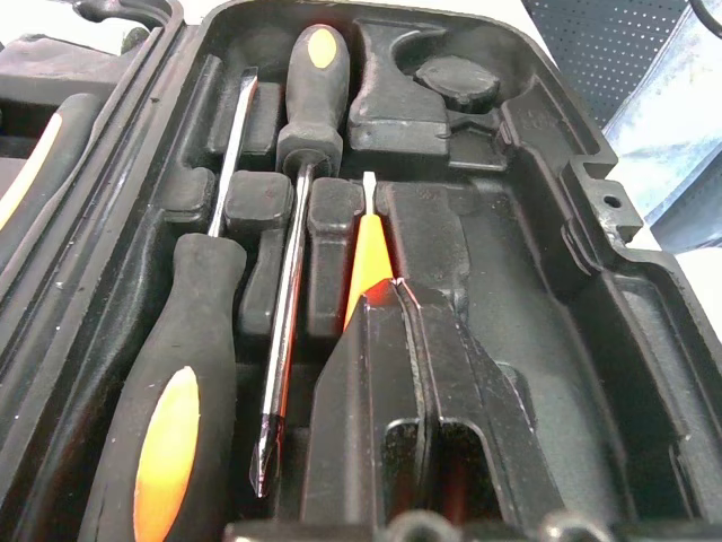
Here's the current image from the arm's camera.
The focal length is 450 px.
Please verify whether the lens is less than 0.22 m from the small all-orange screwdriver located at x=367, y=265.
A) Yes
B) No
=> A)
Please verify whether the lens is less than 0.2 m from the surface at x=637, y=516.
A) Yes
B) No
=> A)
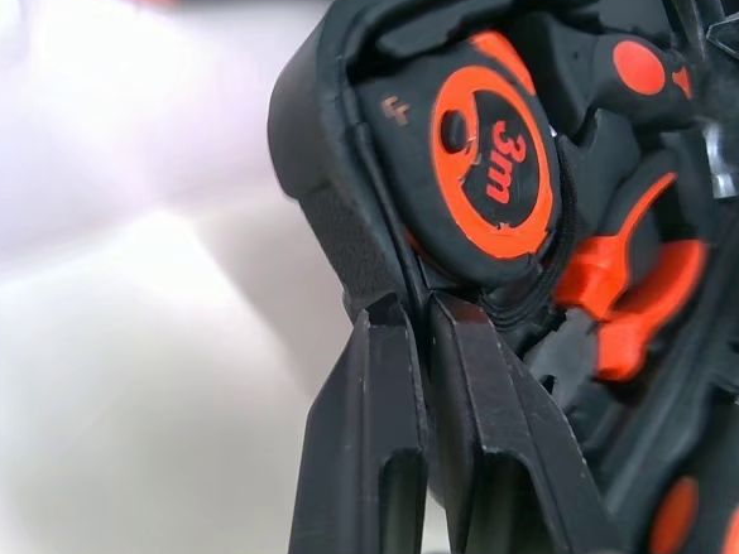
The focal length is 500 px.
Please verify whether the lens is less than 0.05 m from the tape measure located at x=497, y=170.
A) No
B) Yes
=> A)
Please verify whether the lens is less than 0.14 m from the surface at x=500, y=415.
A) Yes
B) No
=> A)
